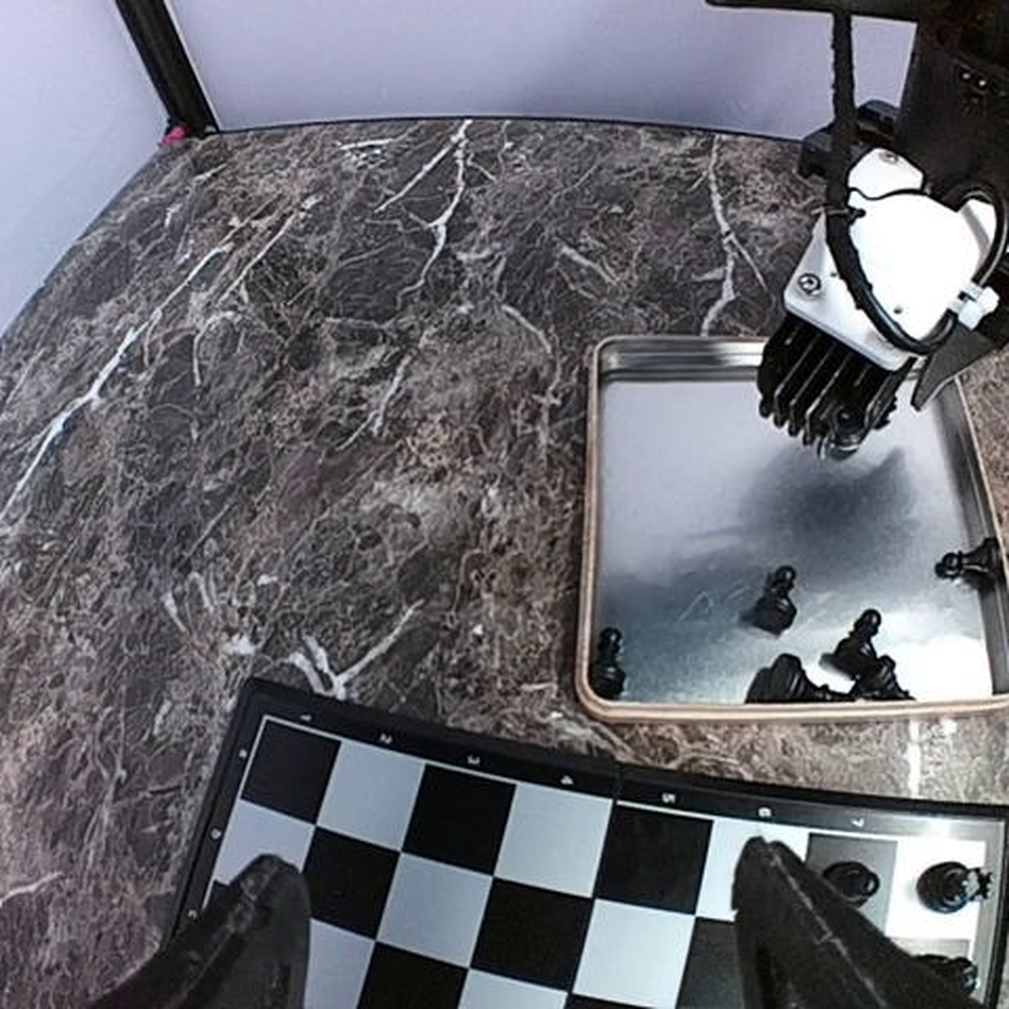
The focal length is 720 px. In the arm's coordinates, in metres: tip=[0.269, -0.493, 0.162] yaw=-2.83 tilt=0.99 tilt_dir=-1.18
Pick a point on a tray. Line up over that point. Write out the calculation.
Tray: pixel (703, 499)
Spot straight below the gripper: (573, 903)
Gap right in the picture ≈ 0.059 m
Gap up in the picture ≈ 0.151 m
Picture right, in the arm's axes = (cos(yaw), sin(yaw)) = (cos(-2.83), sin(-2.83)) = (-0.952, -0.307)
Picture up, in the arm's axes = (-sin(yaw), cos(yaw)) = (0.307, -0.952)
Move = gap right × picture right + gap up × picture up = 0.059 × (-0.952, -0.307) + 0.151 × (0.307, -0.952) = (-0.010, -0.162) m
Target = tip + move = (0.269, -0.493) + (-0.010, -0.162) = (0.259, -0.655) m
Length of the move = √((-0.010)² + (-0.162)²) = 0.162 m
Lined up already (within 0.02 m)? 0.162 ≥ 0.02, so no
